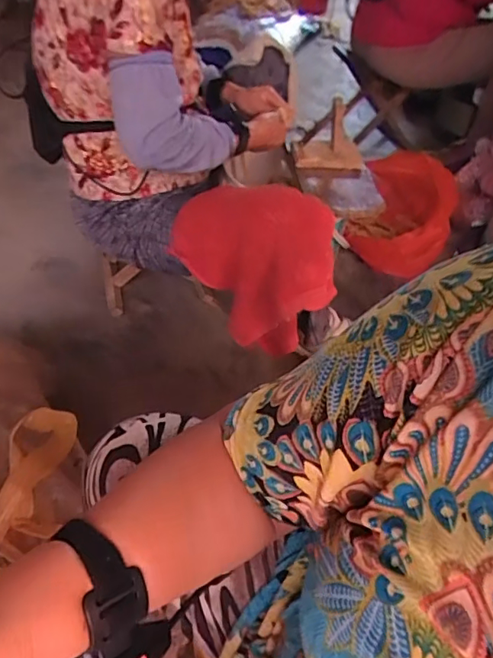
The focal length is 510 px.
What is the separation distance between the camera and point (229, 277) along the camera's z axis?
84.3cm

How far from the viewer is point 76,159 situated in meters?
0.94

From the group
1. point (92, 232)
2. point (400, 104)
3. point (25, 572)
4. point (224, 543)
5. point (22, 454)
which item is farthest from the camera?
point (400, 104)

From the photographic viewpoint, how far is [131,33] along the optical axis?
732 mm

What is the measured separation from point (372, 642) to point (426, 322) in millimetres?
144

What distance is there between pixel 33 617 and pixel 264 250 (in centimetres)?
62.9

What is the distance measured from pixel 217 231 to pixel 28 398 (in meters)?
0.41

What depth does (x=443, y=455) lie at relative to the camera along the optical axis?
0.689 ft

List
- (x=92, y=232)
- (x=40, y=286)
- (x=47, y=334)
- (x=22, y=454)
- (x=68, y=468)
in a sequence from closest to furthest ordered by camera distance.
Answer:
(x=22, y=454), (x=68, y=468), (x=92, y=232), (x=47, y=334), (x=40, y=286)

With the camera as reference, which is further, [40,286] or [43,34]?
[40,286]

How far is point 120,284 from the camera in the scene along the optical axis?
1.26 metres

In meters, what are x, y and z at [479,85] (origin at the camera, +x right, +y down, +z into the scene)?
(0.814, -0.851, 1.795)

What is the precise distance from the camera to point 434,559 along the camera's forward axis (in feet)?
0.67

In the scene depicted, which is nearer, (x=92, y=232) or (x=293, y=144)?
(x=92, y=232)

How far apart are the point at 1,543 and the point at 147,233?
555mm

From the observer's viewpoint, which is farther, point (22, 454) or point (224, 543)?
point (22, 454)

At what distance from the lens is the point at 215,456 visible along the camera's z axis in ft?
1.16

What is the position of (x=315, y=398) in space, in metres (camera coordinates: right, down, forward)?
(0.038, 0.038, 0.286)

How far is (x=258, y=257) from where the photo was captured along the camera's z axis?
81.2cm

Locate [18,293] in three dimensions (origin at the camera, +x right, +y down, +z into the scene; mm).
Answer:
(-563, -88, 1272)

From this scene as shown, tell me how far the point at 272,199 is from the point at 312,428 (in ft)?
1.86

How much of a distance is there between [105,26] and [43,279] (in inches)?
26.81

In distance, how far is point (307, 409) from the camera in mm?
290
